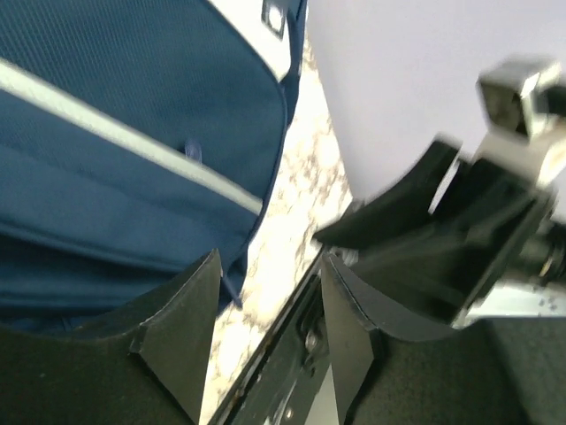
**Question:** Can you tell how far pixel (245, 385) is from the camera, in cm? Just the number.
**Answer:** 37.4

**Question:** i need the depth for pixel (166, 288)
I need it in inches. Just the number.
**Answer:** 4.0

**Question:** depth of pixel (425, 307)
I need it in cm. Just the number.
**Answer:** 21.8

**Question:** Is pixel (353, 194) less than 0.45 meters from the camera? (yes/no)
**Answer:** no

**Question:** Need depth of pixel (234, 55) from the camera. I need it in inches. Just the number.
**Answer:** 9.2

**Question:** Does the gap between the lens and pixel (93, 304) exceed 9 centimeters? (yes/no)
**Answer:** yes

